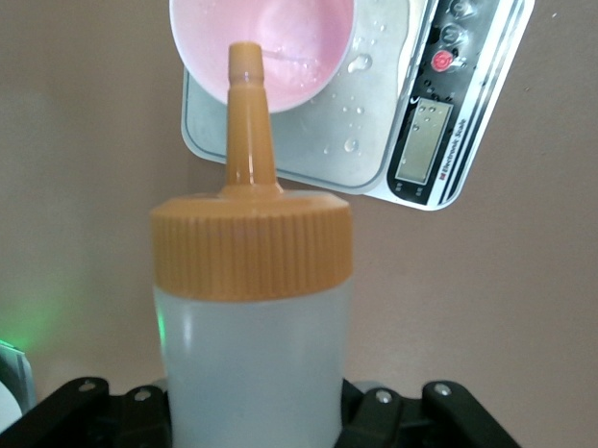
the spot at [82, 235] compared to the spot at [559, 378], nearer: The spot at [559, 378]
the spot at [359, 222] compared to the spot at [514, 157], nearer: The spot at [514, 157]
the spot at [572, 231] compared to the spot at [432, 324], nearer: The spot at [572, 231]
